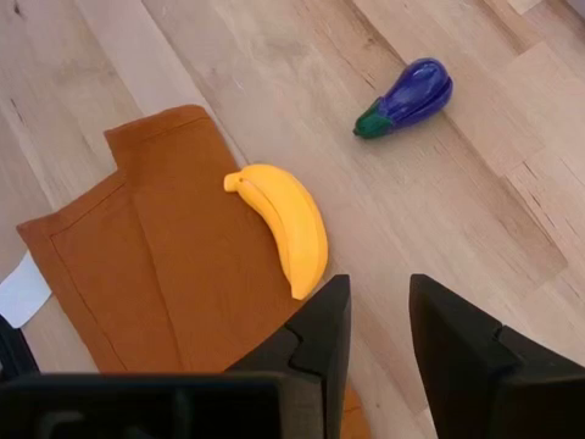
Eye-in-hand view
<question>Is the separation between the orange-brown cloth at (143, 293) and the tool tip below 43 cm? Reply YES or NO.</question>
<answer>YES</answer>
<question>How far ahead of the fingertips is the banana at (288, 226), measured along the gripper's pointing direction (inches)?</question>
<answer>5.4 in along the approach axis.</answer>
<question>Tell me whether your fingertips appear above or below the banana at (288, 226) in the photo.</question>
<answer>The fingertips appear below the banana at (288, 226) in the photo.</answer>
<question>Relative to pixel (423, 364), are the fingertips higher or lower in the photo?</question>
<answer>The fingertips are higher in the photo.</answer>
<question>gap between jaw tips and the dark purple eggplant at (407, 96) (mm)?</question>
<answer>186 mm away.</answer>
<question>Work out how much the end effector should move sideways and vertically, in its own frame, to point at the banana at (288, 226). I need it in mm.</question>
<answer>Shift 49 mm left and 35 mm down.</answer>
